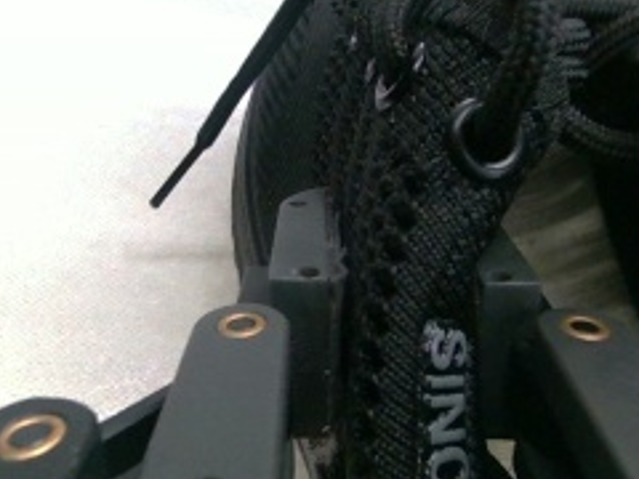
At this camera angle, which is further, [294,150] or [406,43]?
[294,150]

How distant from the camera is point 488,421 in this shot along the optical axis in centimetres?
8.1

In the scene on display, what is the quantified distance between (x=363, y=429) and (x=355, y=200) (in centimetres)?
3.5

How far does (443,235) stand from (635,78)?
39mm

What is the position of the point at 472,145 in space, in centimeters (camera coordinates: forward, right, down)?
(8.1, 2.2, -1.3)

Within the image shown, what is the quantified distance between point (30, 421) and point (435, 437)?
1.96 inches

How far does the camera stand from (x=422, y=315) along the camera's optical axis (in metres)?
0.080

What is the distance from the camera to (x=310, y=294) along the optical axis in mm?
82

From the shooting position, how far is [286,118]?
137mm

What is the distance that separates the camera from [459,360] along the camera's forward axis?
0.259ft

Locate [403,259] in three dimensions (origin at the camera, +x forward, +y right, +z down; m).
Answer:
(0.081, 0.012, 0.003)

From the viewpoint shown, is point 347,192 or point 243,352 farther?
point 347,192

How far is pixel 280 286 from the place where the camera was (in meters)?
0.083

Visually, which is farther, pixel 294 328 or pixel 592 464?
pixel 294 328

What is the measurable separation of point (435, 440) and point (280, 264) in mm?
33

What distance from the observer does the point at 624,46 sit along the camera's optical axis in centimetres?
8.2

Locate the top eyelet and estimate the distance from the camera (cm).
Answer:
(485, 139), 8.0 cm

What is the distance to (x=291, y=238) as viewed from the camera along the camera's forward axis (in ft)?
0.306
